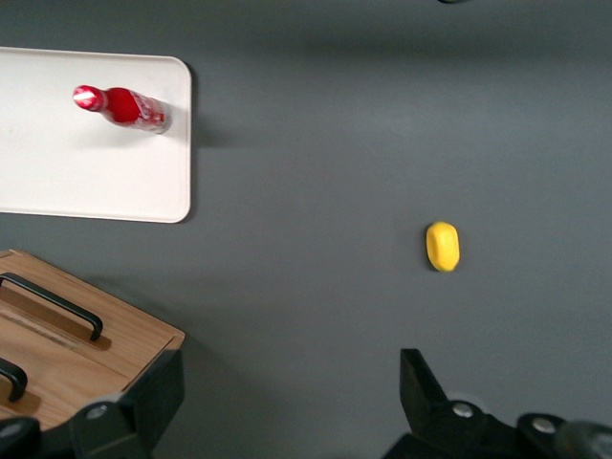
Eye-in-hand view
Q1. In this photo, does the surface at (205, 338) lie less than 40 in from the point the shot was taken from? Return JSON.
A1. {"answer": true}

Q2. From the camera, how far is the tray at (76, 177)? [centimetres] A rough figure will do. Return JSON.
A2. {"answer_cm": 62}

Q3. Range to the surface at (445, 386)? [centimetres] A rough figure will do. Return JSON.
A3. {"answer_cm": 67}

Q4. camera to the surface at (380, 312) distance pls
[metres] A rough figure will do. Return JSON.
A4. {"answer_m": 0.65}

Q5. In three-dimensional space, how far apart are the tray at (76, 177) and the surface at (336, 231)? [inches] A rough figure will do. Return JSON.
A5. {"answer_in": 18}

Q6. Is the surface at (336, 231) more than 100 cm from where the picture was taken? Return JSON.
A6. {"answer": false}

